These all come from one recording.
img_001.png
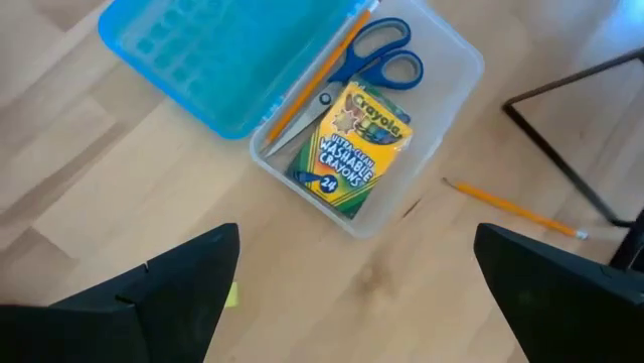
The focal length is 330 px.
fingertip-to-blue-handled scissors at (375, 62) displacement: Right by 3.9 centimeters, up by 5.9 centimeters and forward by 25.0 centimeters
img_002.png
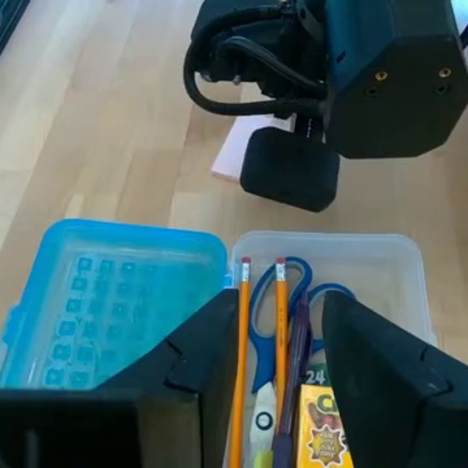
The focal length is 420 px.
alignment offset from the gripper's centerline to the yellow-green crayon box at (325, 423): Right by 3.7 centimeters and down by 12.9 centimeters
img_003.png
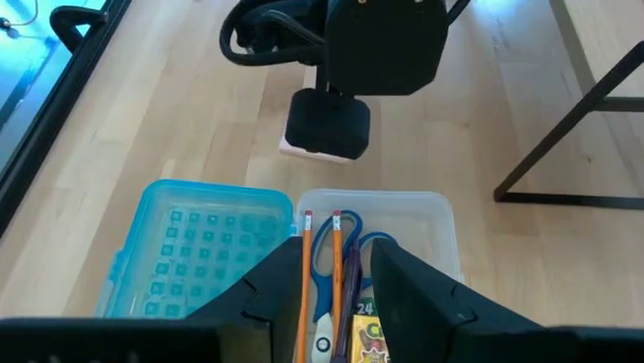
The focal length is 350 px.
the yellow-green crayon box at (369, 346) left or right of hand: Right
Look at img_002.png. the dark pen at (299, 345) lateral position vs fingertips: Right by 2.7 centimeters
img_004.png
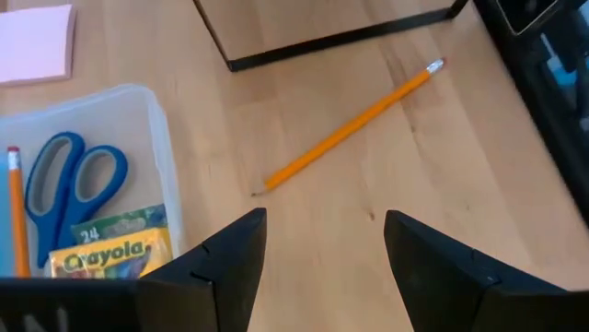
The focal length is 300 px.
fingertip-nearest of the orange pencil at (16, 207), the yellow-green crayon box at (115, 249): The yellow-green crayon box
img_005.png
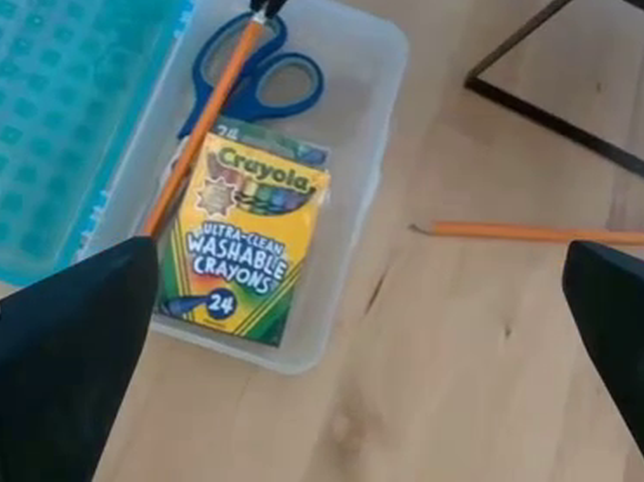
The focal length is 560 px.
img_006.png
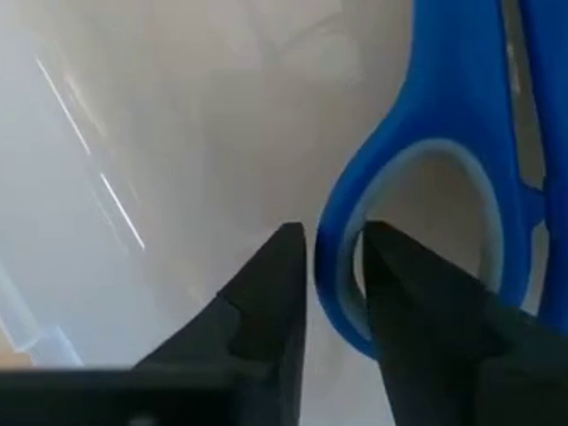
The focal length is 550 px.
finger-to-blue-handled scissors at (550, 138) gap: 4.4 centimeters
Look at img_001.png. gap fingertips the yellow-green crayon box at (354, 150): 18.0 centimeters
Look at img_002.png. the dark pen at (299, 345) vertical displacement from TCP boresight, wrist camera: Down by 11.1 centimeters
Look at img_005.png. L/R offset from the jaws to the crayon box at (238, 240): Left by 4.7 centimeters
